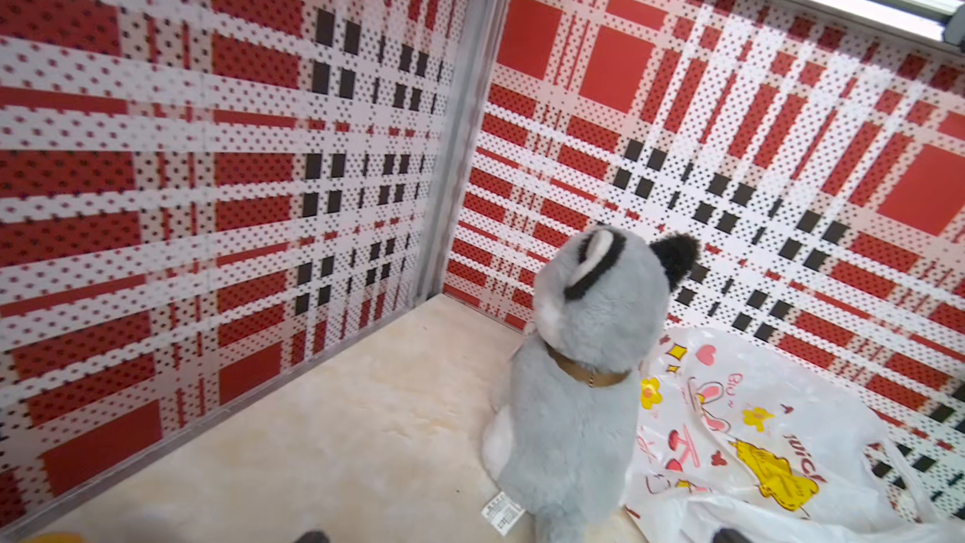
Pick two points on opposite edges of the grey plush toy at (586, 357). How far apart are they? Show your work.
Real span ≈ 21.4 cm
Opposite edges: (535, 525), (625, 230)
Apparent span = √((625 - 535)² + (525 - 230)²) = 308 px
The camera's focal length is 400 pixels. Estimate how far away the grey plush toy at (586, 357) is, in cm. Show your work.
Distance from the camera = focal length × real span / apparent span = 400 × 21.4 / 308 = 27.8 cm
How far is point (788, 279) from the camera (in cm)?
50.0
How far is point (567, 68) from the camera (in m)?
0.49
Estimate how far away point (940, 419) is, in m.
0.50
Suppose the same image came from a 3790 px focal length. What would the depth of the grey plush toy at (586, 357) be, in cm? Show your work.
Distance from the camera = focal length × real span / apparent span = 3790 × 21.4 / 308 = 263.3 cm
